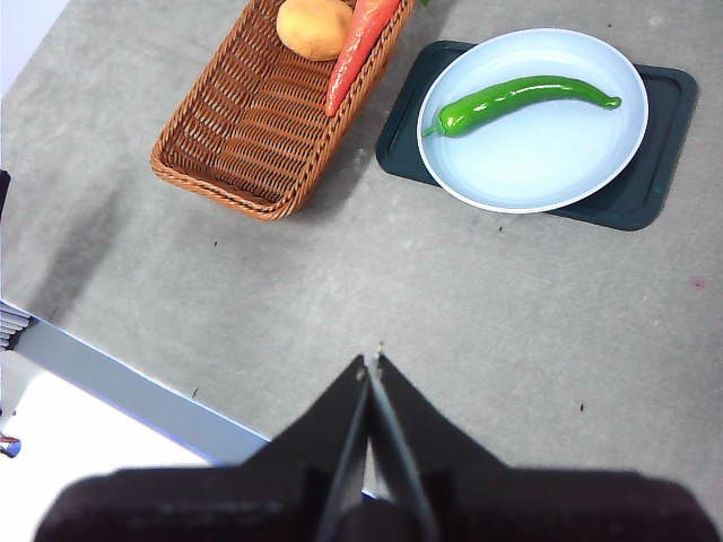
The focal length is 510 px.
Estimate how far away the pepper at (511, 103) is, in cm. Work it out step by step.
Actual size: about 14.2 cm
Opposite edges: (438, 116), (596, 88)
Size in the image = sqrt((596 - 438)^2 + (116 - 88)^2) = 160 px
Depth = focal length * actual size / size in the image = 510 * 14.2 / 160 = 45.3 cm
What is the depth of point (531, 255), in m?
0.448
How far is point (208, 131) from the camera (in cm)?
57.1
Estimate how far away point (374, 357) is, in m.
0.457
